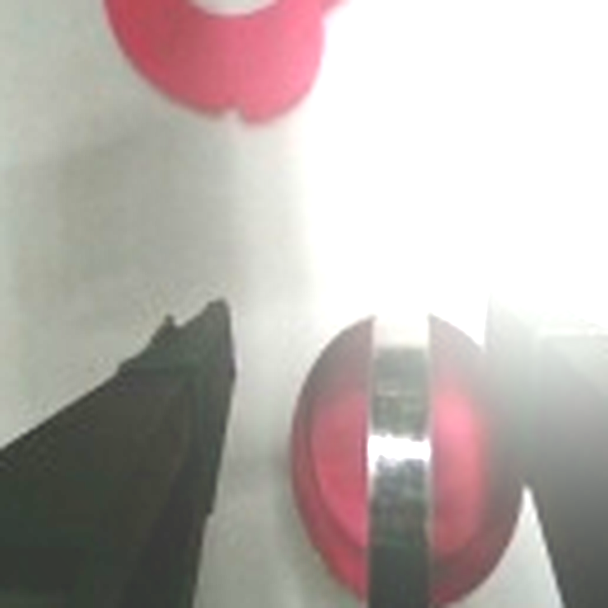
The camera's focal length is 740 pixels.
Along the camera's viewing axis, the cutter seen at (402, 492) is 13.4 centimeters out.
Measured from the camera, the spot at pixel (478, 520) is 17.5 centimeters away.
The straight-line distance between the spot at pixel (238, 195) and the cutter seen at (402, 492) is 8.7 centimeters.
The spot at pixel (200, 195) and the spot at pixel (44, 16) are 5.9 centimeters apart.
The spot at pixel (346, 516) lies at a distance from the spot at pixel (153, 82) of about 10.0 centimeters.
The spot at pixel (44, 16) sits 20.3 centimeters from the camera.
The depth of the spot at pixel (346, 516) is 18.4 centimeters.
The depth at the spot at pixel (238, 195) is 19.8 centimeters.
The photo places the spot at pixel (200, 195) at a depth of 19.9 centimeters.
